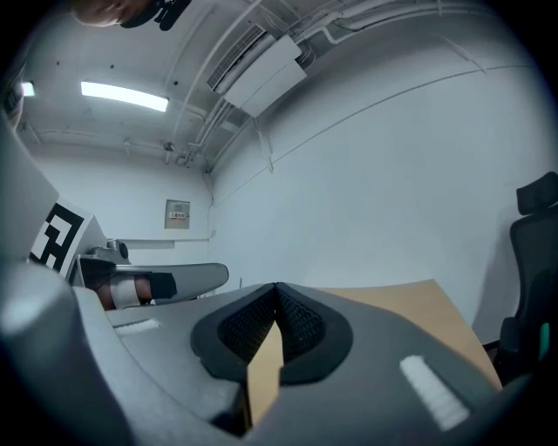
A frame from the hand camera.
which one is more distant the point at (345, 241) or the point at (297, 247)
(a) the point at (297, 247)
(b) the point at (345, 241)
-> (a)
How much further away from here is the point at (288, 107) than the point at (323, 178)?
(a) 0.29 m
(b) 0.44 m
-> (a)
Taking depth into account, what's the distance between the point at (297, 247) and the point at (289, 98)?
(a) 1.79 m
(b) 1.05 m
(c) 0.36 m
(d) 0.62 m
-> (a)
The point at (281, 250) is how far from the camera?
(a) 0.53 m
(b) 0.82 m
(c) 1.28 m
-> (c)
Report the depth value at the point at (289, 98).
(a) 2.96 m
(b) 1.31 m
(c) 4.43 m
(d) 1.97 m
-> (b)
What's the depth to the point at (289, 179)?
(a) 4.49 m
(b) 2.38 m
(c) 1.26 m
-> (c)
